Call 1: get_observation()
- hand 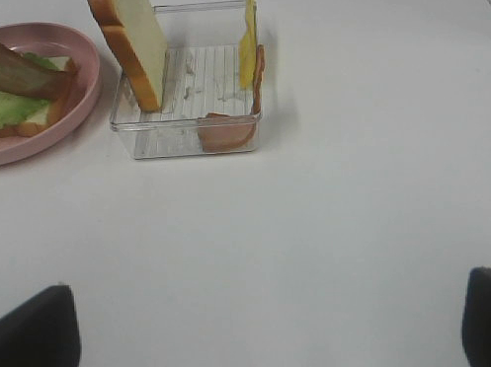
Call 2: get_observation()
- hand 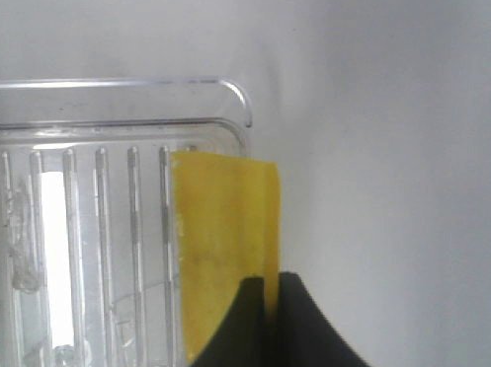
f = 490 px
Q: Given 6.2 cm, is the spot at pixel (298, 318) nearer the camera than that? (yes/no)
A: no
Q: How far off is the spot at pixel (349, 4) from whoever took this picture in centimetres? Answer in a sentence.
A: The camera is separated from the spot at pixel (349, 4) by 18.5 cm.
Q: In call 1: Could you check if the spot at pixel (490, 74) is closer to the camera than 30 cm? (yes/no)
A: no
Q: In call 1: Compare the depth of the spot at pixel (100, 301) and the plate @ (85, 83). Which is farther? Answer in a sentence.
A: Between the spot at pixel (100, 301) and the plate @ (85, 83), the object deeper in the scene is the plate @ (85, 83).
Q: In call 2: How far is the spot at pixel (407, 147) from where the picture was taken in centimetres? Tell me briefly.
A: The depth of the spot at pixel (407, 147) is 19.3 cm.
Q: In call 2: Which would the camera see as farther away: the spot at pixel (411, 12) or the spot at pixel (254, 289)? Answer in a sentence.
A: Seen from the camera, of the spot at pixel (411, 12) and the spot at pixel (254, 289) the further one is the spot at pixel (411, 12).
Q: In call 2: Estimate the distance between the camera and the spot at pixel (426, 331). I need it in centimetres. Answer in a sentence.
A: The estimated depth of the spot at pixel (426, 331) from the camera is 20.3 cm.
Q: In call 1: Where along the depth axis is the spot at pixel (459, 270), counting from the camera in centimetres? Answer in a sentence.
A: The range from the camera to the spot at pixel (459, 270) is 36.2 cm.
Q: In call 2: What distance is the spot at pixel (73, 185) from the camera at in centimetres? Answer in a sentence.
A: Along the camera's viewing axis, the spot at pixel (73, 185) is 18.5 cm out.
